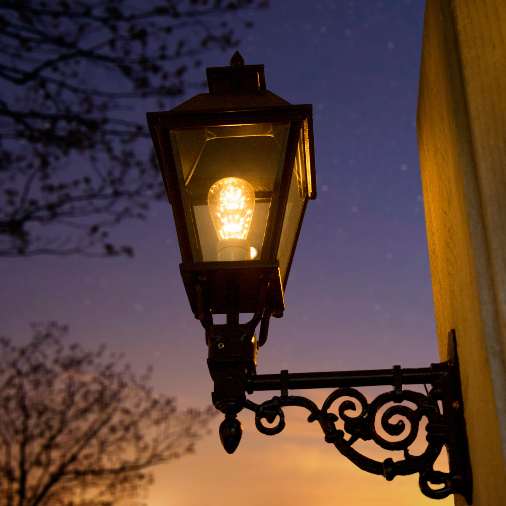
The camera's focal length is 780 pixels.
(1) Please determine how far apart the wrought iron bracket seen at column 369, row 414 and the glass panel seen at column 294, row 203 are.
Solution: 14.5 inches
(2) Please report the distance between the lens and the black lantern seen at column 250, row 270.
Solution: That's 43.9 inches.
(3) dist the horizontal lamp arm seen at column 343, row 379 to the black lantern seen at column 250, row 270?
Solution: roughly 7.8 inches
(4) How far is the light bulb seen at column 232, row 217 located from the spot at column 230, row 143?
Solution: Best guess: 4.8 inches.
